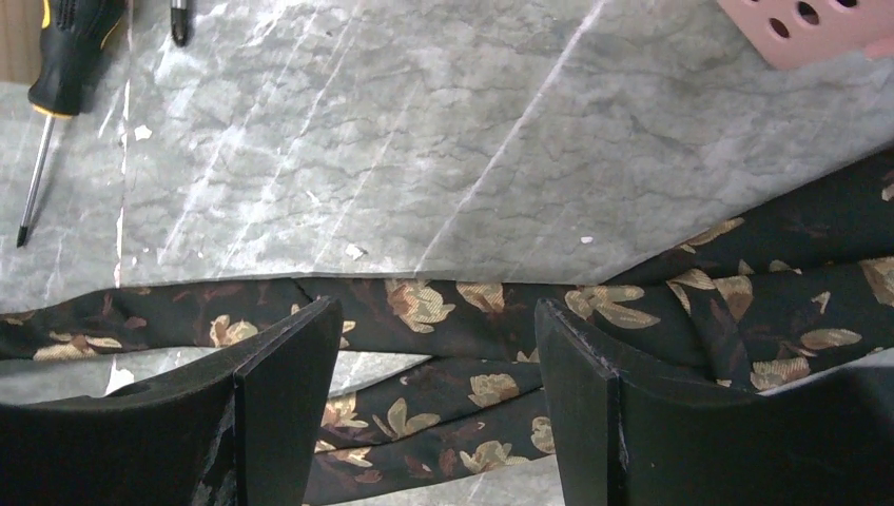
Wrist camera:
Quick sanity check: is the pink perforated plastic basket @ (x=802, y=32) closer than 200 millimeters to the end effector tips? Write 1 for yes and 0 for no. 1
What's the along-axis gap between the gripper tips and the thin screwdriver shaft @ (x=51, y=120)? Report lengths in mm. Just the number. 99
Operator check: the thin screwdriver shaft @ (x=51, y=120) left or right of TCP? left
